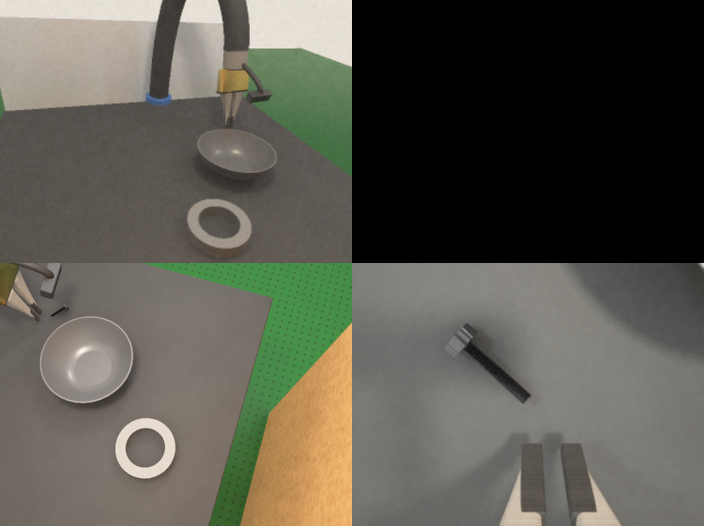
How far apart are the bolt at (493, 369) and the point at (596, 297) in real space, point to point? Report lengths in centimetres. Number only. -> 5.4
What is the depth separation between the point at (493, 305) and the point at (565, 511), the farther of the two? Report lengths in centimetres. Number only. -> 3.7
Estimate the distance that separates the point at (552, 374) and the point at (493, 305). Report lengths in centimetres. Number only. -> 4.1
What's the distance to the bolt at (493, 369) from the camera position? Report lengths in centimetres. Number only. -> 12.8
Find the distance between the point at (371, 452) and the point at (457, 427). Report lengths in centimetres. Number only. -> 4.6
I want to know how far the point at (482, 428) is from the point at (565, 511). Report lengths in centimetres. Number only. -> 6.7
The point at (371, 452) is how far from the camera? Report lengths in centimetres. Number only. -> 15.0
